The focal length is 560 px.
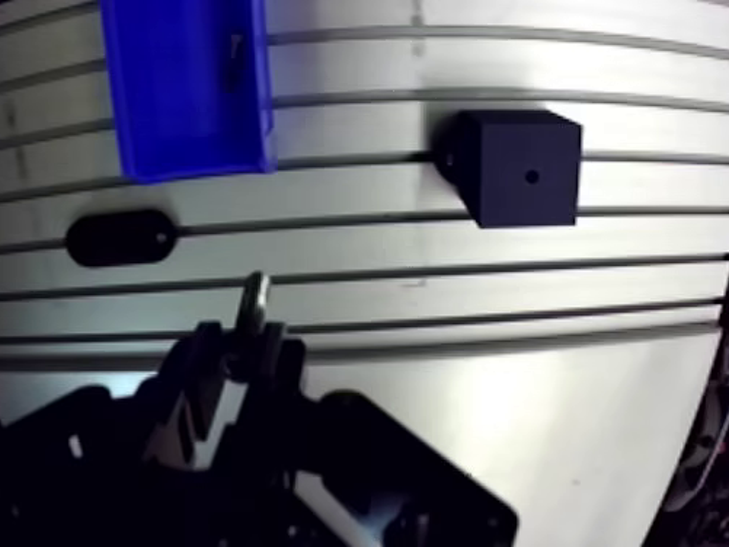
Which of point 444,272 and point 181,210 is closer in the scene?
point 181,210

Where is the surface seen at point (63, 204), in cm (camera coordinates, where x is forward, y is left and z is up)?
(43.4, 26.2, 6.2)

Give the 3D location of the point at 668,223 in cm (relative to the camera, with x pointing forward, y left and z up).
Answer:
(46.5, -28.5, 4.8)

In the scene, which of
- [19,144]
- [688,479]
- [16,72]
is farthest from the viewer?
[688,479]

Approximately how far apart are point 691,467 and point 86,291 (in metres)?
0.720

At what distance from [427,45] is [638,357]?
14.30 inches

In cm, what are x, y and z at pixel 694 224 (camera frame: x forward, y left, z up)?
(46.6, -31.7, 4.8)

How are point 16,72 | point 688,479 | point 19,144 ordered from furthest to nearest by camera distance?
point 688,479
point 19,144
point 16,72

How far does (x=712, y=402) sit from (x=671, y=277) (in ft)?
0.607

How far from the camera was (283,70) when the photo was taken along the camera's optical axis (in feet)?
1.316

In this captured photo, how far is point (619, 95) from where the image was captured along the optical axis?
42.2 centimetres

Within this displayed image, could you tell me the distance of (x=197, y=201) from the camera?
1.450ft

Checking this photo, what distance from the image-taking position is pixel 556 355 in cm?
50.5

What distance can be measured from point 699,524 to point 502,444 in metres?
2.101

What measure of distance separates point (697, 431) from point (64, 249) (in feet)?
2.345

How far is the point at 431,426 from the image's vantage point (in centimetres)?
53.7

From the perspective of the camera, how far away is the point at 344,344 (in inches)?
19.85

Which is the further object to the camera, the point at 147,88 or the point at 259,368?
the point at 147,88

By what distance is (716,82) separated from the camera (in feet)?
1.339

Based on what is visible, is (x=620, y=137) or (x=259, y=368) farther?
(x=620, y=137)

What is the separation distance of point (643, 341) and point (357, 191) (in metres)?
0.321

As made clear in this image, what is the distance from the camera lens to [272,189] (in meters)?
0.441

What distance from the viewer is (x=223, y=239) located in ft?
1.494
